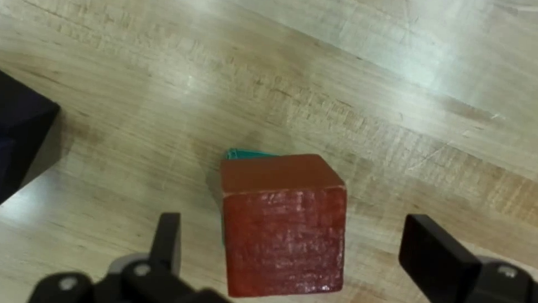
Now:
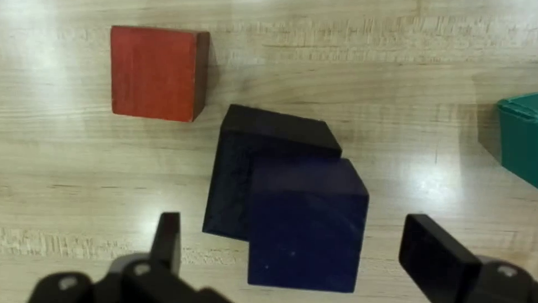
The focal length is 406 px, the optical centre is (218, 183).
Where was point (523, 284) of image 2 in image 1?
on the gripper
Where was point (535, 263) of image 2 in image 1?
out of view
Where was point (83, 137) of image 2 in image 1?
out of view
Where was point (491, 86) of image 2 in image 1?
[228, 131]
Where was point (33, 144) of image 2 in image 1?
out of view
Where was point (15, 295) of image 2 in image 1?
out of view
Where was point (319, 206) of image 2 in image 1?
out of view
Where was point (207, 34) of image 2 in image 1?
out of view
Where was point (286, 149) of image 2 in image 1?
out of view
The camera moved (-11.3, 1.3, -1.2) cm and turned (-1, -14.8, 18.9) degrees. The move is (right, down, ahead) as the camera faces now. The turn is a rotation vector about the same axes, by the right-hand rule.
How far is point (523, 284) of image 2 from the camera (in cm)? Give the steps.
Same point in image 1: it moves with the camera, so can't triangulate
Estimated depth ≈ 10.9 cm
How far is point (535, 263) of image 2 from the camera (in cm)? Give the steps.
Same point in image 1: out of view, so can't triangulate
Estimated depth ≈ 29.3 cm
